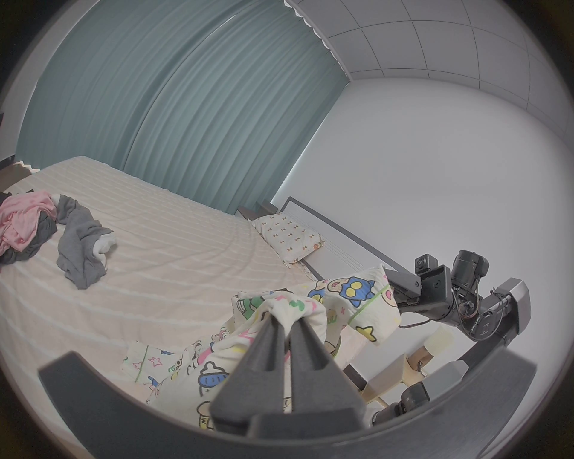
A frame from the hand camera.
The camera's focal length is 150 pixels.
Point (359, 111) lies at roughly 56.0 inches from the camera.
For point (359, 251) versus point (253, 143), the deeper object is point (253, 143).
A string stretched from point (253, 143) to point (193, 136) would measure 24.8 inches.
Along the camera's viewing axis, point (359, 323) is 4.6 inches out.
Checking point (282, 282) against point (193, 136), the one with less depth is point (282, 282).
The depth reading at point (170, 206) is 34.0 inches.
